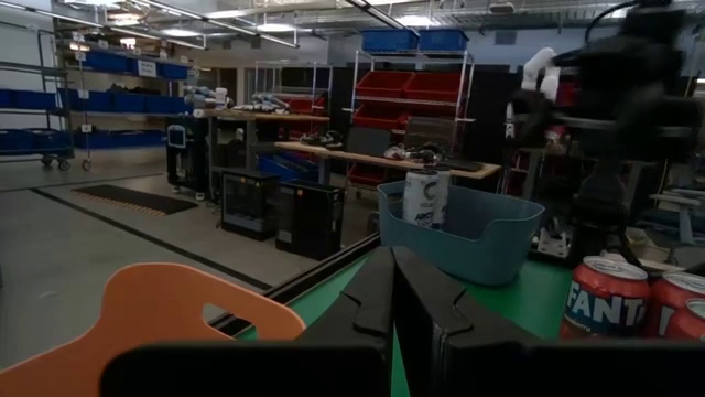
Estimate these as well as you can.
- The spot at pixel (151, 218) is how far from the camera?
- 3.151 m.
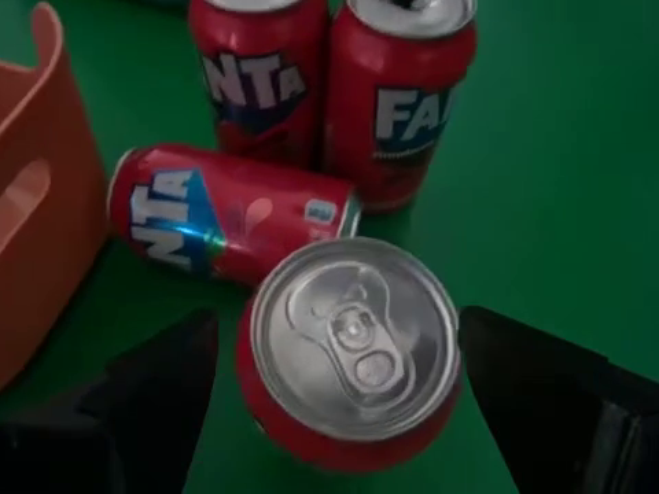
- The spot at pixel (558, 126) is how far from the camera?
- 0.328 m.
